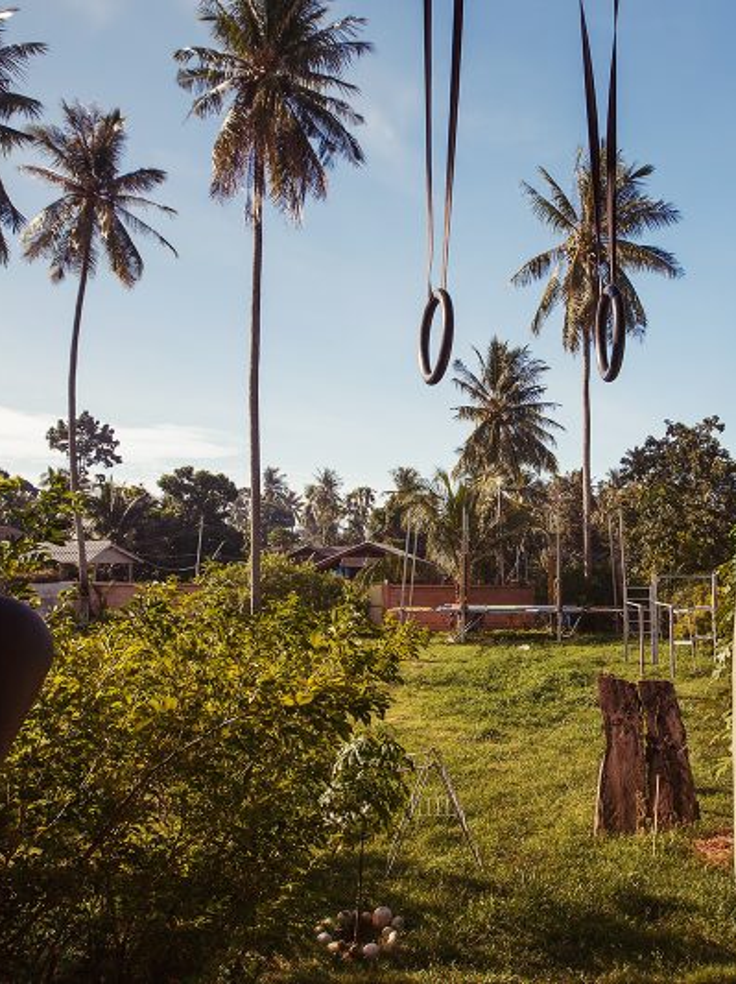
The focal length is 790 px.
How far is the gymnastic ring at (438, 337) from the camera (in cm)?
264.6
